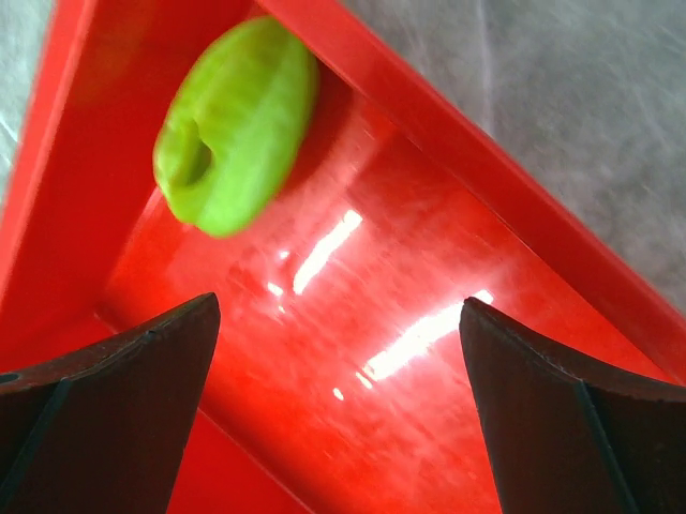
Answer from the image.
Q1. Estimate how far from the lens the point at 462,227 is. Roughly is fine.
A1. 0.19 m.

Q2. Estimate how far from the lens the point at 461,256 is. Roughly is fine.
A2. 0.20 m.

Q3. Estimate how far from the lens the point at 481,77 is. Roughly is fine.
A3. 0.17 m.

Q4. Estimate how far from the lens the point at 406,338 is. Roughly is fine.
A4. 0.23 m.

Q5. Estimate how far from the lens the point at 416,450 is. Roughly is fine.
A5. 0.25 m.

Q6. Estimate how far from the lens the point at 245,302 is. Roughly is fine.
A6. 0.25 m.

